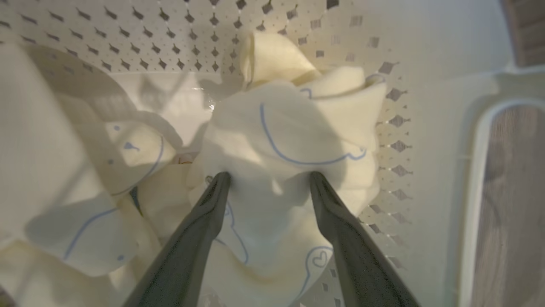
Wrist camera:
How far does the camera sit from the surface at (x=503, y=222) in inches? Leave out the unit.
11.8
